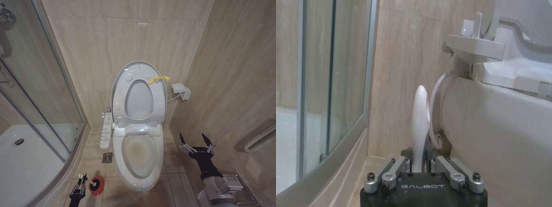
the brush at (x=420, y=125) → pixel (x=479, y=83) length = 322mm.
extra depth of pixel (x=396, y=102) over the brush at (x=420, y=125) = 611mm.
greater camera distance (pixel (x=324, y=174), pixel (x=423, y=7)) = Pixel (x=423, y=7).
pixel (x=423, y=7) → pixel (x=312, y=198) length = 707mm.
